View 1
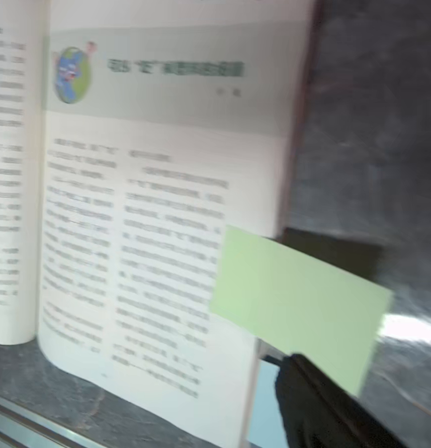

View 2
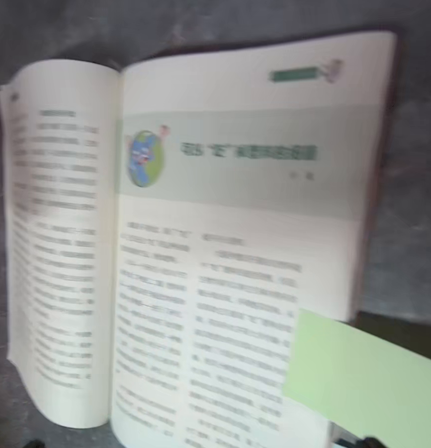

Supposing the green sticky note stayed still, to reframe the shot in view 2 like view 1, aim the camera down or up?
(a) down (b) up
a
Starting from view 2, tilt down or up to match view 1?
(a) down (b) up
a
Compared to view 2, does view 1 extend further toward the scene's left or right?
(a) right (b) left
a
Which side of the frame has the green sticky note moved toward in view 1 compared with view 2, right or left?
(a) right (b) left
b
